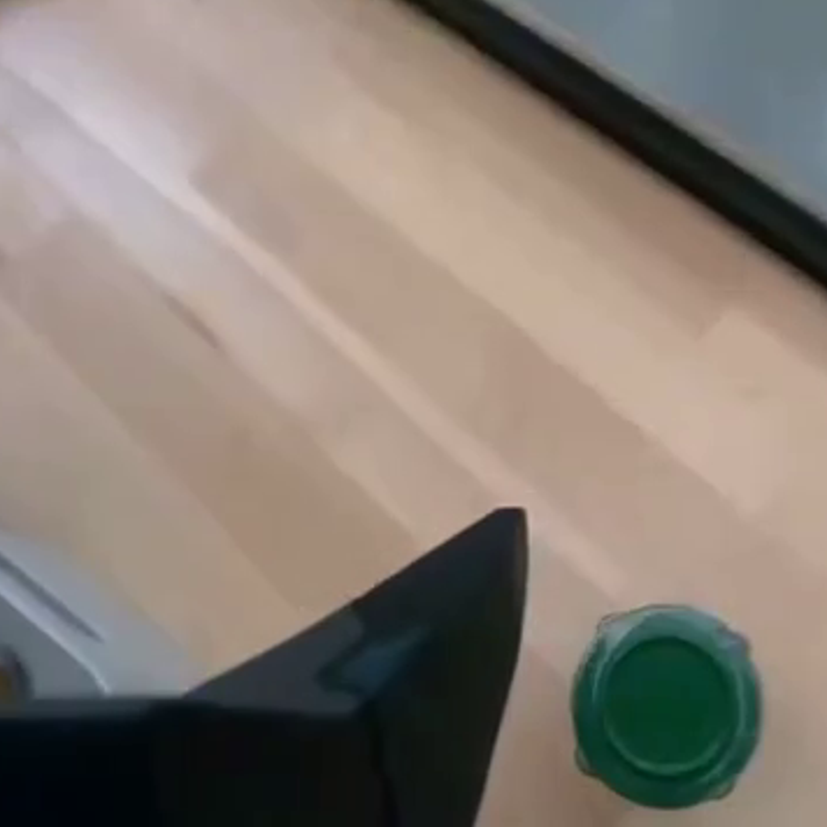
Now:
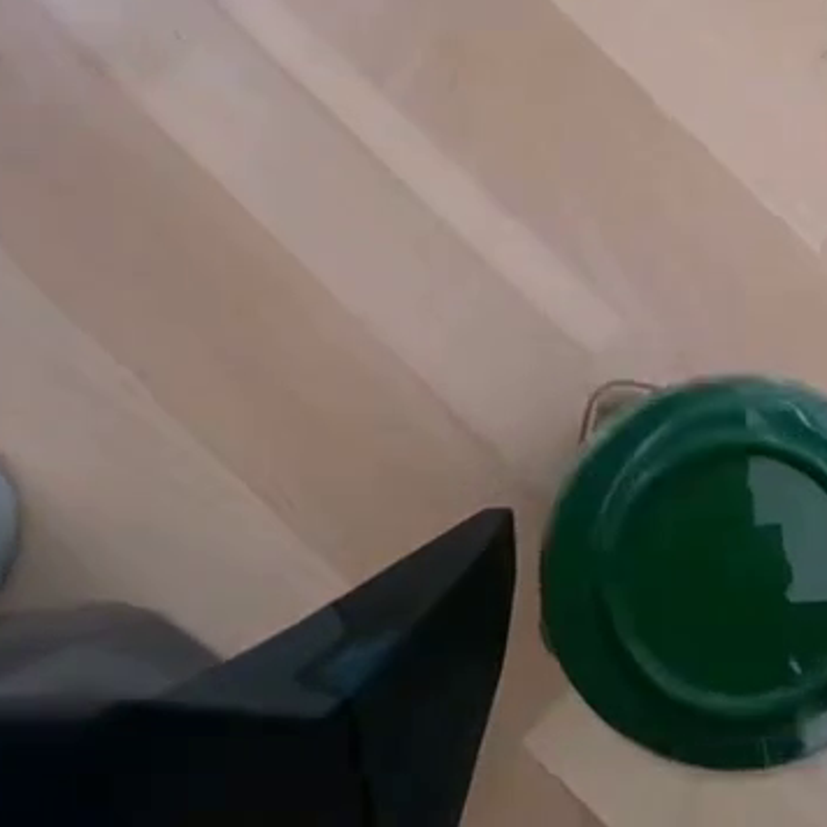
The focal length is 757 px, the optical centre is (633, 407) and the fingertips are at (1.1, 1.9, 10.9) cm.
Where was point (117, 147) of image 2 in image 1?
[312, 479]
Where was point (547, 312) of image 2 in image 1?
[577, 569]
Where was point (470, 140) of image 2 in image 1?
[528, 461]
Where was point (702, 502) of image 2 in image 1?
[646, 667]
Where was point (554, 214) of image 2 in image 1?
[581, 506]
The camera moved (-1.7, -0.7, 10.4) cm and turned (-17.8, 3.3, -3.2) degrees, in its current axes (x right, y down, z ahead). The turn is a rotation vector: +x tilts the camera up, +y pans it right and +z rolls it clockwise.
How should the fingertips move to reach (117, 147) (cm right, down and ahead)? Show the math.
In image 1: (312, 479)
Lens distortion: small
Without the rotation = (312, 479) rotated by (17.8, -3.3, 3.2) degrees = (254, 219)
Parallax in x = 254 − 117 = 137 px
Pixels from centre = 254 − 633 = -379 px
Depth = (focal length × move right − pixels from centre × move ahead) / parallax = (757 × (-1.7) − (-379) × 10.4) / 137 = (-1286.9 − (-3941.6)) / 137 = 2654.7 / 137 = 19.4 cm
Right of the camera ≈ -13.4 cm
Down from the camera ≈ -6.7 cm
Offset = (right, down, depth) − fingertips = (-13.4, -6.7, 19.4) − (1.1, 1.9, 10.9) = (-14.5, -8.6, 8.5) cm
Would the fingertips close on that exact spot? no
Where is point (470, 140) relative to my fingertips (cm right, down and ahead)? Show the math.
In image 1: (528, 461)
Lens distortion: small
Without the rotation = (528, 461) rotated by (17.8, -3.3, 3.2) degrees = (483, 214)
Parallax in y = 214 − 140 = 74 px
Pixels from centre = 214 − 407 = -193 px
Depth = (focal length × move down − pixels from centre × move ahead) / parallax = (757 × (-0.7) − (-193) × 10.4) / 74 = (-529.9 − (-2007.2)) / 74 = 1477.3 / 74 = 20.0 cm
Right of the camera = (x − centre x) × depth / focal length = (470 − 633) × 20.0 / 757 = -4.3 cm
Down from the camera = (y − centre y) × depth / focal length = (140 − 407) × 20.0 / 757 = -7.1 cm
Offset = (right, down, depth) − fingertips = (-4.3, -7.1, 20.0) − (1.1, 1.9, 10.9) = (-5.4, -9.0, 9.1) cm
Would the fingertips close on that exact spot? no
